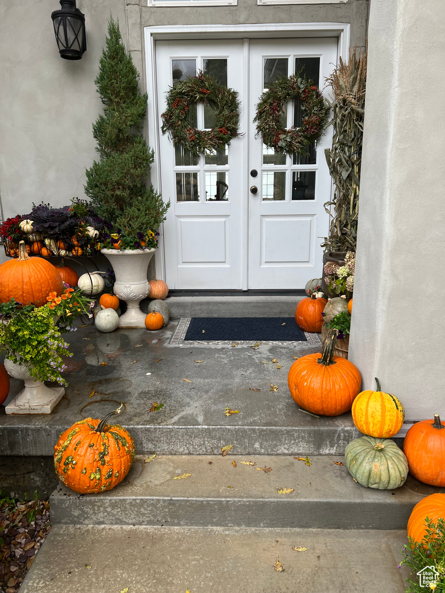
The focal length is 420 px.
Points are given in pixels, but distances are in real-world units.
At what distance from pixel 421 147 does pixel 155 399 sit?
192 centimetres

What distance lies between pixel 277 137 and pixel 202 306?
180 centimetres

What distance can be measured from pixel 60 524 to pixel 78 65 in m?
3.80

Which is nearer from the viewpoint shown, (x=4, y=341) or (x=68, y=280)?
(x=4, y=341)

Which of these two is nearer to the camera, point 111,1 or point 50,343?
point 50,343

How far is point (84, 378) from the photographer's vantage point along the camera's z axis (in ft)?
9.07

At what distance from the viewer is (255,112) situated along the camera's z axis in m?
4.12

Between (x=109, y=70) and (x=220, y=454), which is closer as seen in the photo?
(x=220, y=454)

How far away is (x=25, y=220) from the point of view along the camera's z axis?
3701 mm

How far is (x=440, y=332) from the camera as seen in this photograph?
2.07m

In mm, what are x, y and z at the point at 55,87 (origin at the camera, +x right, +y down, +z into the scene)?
(-1561, -1962, 3969)

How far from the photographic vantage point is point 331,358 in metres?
2.33

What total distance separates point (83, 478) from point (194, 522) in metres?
0.55

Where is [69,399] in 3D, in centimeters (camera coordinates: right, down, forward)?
(-90, 61, 249)

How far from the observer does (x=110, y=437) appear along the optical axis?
198 centimetres

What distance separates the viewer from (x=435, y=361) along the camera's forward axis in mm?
2107

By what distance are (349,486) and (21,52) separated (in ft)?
14.5

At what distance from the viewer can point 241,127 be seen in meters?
4.16

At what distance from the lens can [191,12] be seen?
3.84m

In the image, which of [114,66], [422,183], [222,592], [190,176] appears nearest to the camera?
[222,592]

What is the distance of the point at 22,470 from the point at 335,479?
1647 mm

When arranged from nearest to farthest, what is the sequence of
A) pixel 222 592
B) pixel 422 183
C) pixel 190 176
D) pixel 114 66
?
pixel 222 592, pixel 422 183, pixel 114 66, pixel 190 176

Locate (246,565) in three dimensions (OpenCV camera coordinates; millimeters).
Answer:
(100, 1111, 1753)
